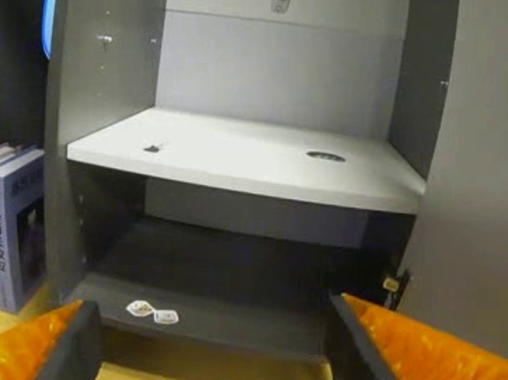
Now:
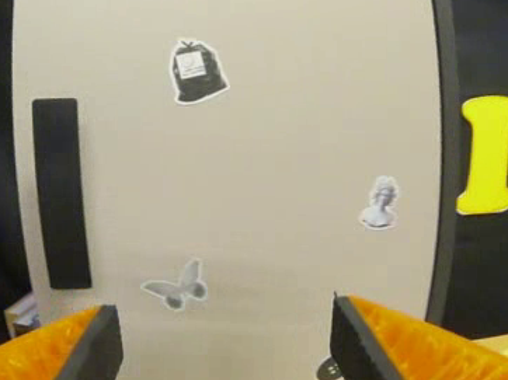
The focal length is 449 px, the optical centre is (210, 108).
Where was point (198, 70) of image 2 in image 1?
moved
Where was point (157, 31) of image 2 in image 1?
moved
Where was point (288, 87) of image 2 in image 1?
moved
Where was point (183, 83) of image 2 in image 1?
moved
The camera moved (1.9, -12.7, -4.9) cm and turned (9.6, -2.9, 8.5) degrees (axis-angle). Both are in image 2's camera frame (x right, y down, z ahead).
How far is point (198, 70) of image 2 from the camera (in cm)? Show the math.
Match in image 1: it moved, so can't triangulate
Estimated depth ≈ 29.2 cm
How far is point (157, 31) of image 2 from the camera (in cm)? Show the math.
Match in image 1: it moved, so can't triangulate
Estimated depth ≈ 28.7 cm
